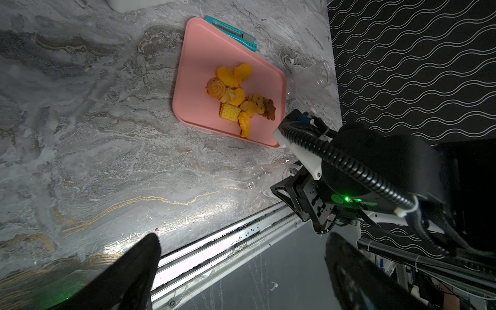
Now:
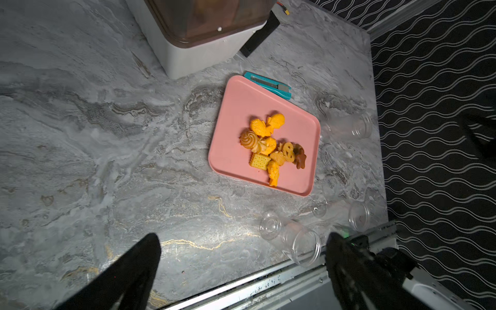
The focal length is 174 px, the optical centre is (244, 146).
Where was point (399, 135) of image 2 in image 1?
[354, 92]
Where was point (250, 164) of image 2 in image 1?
[220, 116]
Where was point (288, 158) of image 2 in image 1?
[258, 109]
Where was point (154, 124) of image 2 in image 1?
[101, 66]
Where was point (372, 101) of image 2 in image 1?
[331, 62]
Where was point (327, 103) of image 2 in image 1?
[291, 59]
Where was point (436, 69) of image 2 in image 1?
[382, 27]
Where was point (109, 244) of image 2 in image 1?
[56, 206]
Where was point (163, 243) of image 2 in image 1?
[130, 201]
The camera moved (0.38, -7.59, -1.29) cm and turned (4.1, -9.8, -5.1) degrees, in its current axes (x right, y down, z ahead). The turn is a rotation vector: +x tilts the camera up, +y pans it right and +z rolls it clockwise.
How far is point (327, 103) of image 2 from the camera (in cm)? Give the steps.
Match in image 1: (291, 59)
Lens distortion: small, but non-square pixels can throw off triangulation
Depth ≈ 56.2 cm
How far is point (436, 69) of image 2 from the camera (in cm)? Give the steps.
Match in image 1: (382, 27)
Lens distortion: small, but non-square pixels can throw off triangulation
Depth ≈ 58.1 cm
